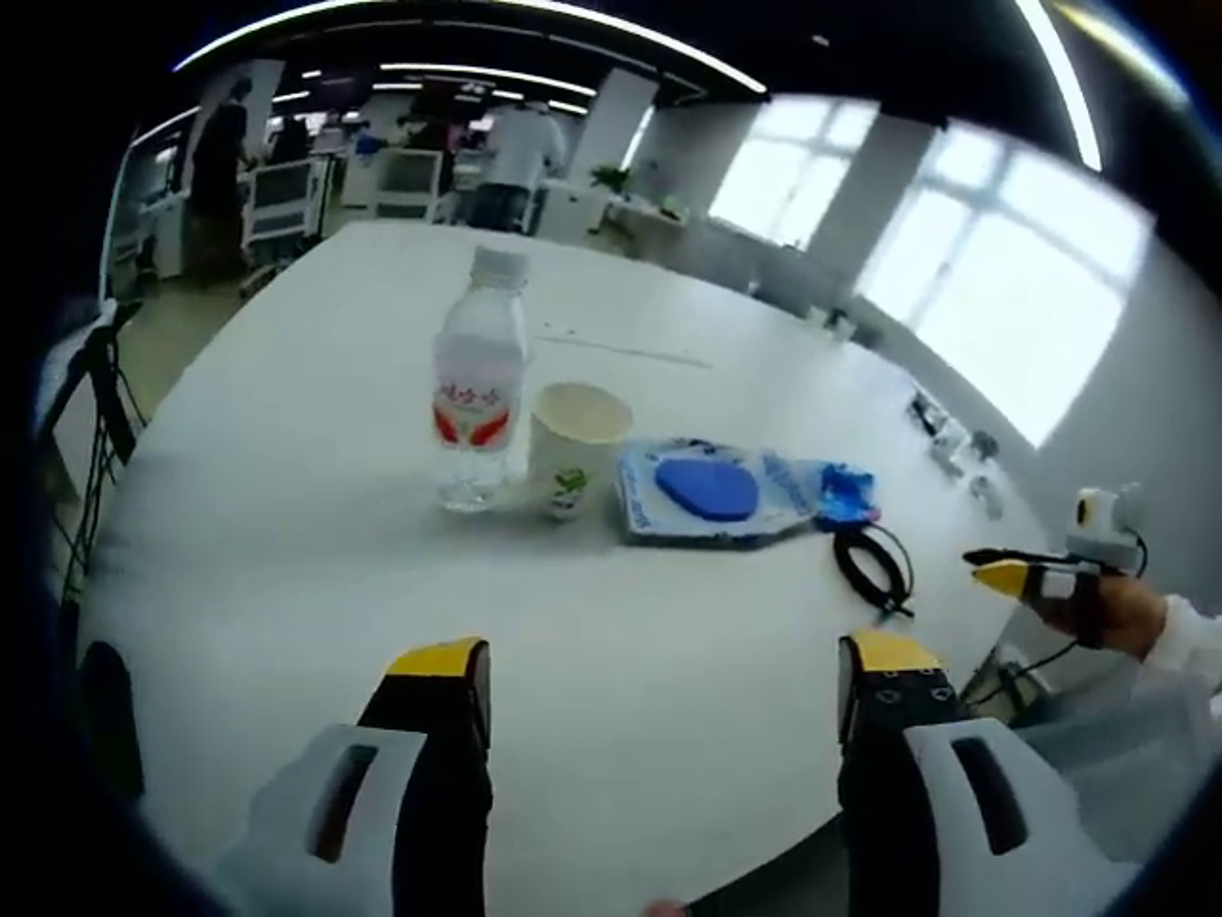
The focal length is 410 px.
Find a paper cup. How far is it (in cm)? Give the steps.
Position in the image: (579, 421)
Edge pixels: (549, 513), (592, 386)
Size in pixels = √((592 − 549)² + (513 − 386)²) = 134 px
Real size ≈ 9.4 cm
Depth = focal length × real size ÷ size in pixels = 410 × 9.4 ÷ 134 = 28.8 cm
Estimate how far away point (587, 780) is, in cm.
16.3
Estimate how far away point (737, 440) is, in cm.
47.4
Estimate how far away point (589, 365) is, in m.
0.476
